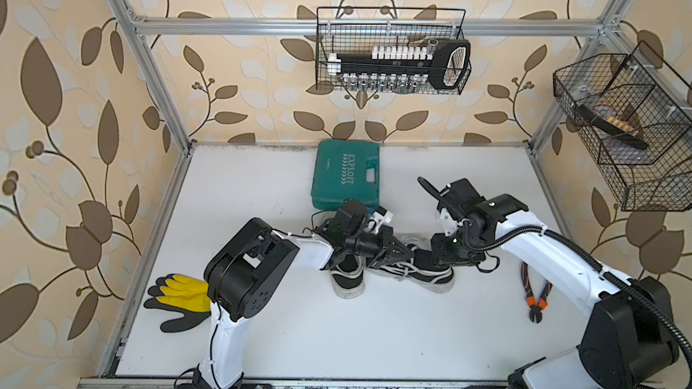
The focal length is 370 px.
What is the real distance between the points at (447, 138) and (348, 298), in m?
0.66
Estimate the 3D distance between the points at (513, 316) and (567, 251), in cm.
43.5
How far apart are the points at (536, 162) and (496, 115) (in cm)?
22.8
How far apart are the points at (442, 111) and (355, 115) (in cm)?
27.5
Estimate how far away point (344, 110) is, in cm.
115.1
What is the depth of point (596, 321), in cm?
44.3
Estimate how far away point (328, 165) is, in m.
1.10
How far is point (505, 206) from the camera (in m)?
0.61
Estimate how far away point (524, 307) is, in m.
0.89
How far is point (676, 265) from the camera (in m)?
0.76
